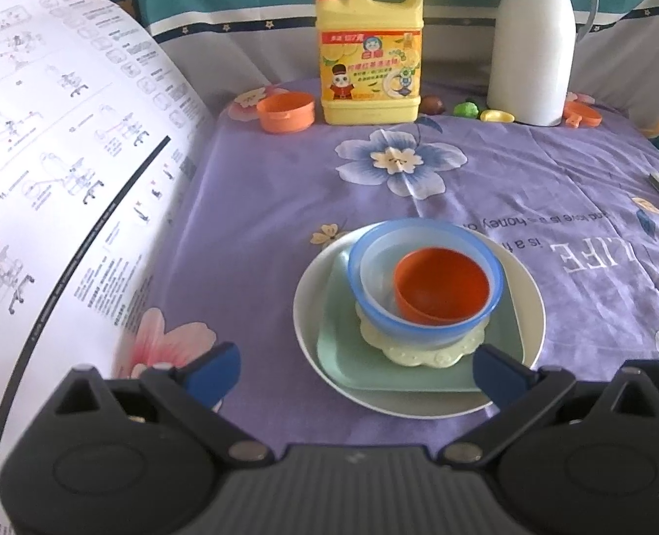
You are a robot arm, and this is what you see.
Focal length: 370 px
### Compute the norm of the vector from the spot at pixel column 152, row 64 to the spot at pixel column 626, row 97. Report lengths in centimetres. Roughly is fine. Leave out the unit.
101

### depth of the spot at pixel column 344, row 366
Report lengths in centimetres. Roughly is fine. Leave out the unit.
24

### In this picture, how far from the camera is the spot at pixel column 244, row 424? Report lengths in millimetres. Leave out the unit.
230

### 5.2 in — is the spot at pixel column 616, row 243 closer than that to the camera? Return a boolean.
False

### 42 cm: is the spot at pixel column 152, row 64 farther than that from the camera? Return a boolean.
True

